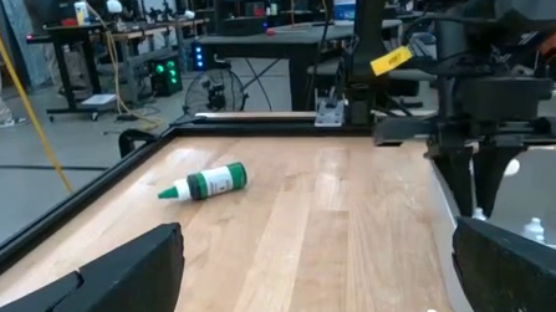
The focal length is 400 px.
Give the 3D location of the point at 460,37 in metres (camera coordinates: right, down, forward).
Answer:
(0.160, -0.103, 0.351)

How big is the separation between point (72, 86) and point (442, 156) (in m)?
4.611

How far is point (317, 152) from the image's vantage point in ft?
2.242

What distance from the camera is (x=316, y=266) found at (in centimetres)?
39.3

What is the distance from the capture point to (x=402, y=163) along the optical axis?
61.8 centimetres

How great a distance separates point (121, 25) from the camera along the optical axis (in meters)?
3.992

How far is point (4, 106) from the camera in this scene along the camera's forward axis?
169.08 inches

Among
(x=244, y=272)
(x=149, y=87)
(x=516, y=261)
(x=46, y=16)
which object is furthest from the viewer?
(x=149, y=87)

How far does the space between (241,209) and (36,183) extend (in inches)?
111.18

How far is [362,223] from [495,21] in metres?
0.248

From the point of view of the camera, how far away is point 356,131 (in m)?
0.749

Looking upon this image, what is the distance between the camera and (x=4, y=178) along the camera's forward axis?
9.581ft

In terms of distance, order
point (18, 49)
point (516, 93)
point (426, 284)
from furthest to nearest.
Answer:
point (18, 49)
point (426, 284)
point (516, 93)

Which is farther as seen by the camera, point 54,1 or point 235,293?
point 54,1

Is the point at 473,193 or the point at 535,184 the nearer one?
the point at 473,193

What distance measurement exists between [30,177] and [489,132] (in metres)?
3.253

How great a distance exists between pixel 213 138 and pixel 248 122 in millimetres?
84

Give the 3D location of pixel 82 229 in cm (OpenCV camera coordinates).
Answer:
(-24.0, 9.0, 49.2)

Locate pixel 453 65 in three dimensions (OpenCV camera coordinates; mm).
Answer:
(154, -80, 352)

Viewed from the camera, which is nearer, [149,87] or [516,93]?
[516,93]

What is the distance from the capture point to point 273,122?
32.47 inches

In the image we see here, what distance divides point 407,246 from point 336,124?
1.242 feet

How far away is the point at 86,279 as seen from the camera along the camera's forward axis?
0.071 meters
